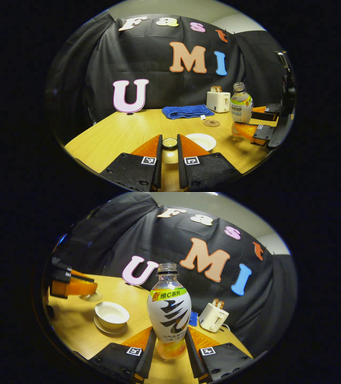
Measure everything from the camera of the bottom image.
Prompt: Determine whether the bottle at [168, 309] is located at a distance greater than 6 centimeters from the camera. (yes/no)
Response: yes

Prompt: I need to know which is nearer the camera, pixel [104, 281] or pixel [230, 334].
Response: pixel [230, 334]

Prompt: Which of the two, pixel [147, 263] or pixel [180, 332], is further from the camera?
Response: pixel [147, 263]

